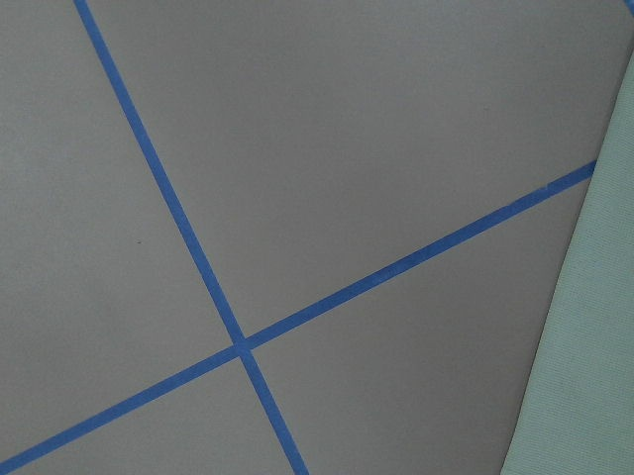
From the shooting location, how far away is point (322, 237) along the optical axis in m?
0.366

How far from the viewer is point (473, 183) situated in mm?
361

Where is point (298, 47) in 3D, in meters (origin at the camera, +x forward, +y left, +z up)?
(0.381, 0.016, 0.159)

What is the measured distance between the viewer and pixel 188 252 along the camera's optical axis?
0.373 metres

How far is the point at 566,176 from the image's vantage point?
0.357m

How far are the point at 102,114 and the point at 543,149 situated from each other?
0.360 metres

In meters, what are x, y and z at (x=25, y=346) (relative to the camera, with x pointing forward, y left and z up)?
(0.376, 0.239, -0.087)

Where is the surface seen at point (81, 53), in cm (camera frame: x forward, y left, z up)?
(39.4, 20.2, 16.0)

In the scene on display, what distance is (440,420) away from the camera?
0.348m

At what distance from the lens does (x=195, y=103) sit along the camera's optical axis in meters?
0.383

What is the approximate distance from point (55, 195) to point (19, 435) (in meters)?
0.198

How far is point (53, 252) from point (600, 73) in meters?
0.464

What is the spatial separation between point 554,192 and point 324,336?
0.211 m

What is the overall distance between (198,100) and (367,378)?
0.263m

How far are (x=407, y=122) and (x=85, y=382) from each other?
33.3 centimetres

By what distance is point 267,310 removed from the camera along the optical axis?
14.37 inches

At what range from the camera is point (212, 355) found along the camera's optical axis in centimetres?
36.5

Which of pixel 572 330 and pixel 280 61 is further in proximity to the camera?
pixel 280 61

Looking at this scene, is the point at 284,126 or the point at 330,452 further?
the point at 284,126

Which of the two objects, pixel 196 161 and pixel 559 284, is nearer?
pixel 559 284

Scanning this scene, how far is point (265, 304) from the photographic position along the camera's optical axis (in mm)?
365
